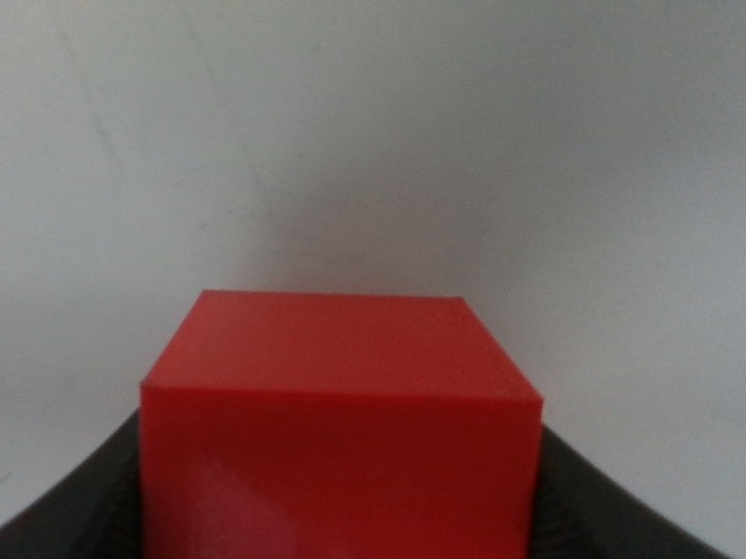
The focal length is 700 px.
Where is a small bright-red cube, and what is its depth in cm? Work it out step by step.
Position in the image: (342, 406)
Edges: (140, 425), (540, 425)
Span in the image = 540 − 140 = 400 px
Physical span ≈ 5.2 cm
Depth = focal length × physical span ÷ span in the image = 700 × 5.2 ÷ 400 = 9.1 cm
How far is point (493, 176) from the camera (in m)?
0.143
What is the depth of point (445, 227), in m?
0.146
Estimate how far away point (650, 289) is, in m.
0.147
